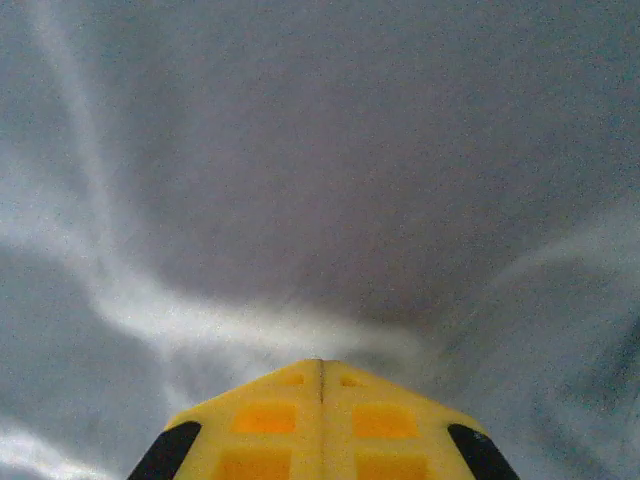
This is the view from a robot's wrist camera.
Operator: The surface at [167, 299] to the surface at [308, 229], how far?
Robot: 7 centimetres
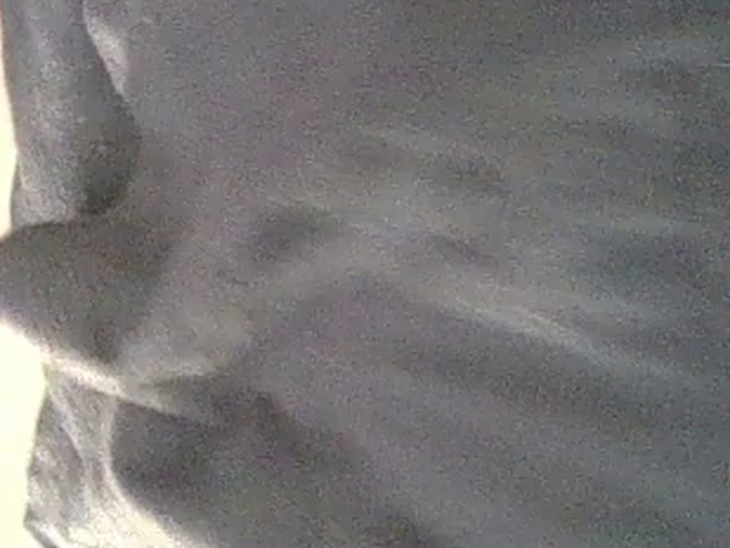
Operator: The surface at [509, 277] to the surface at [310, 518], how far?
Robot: 7 centimetres
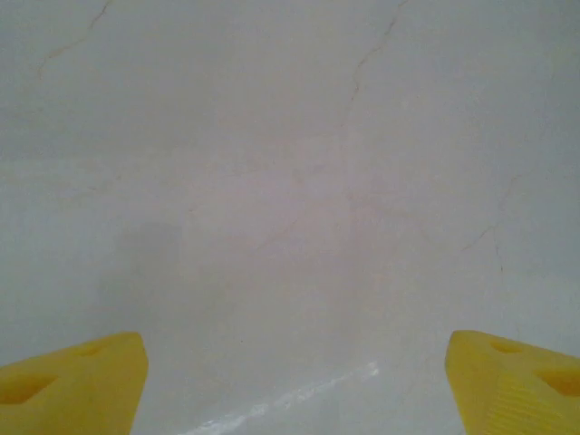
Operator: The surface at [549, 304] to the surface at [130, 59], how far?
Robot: 37 centimetres
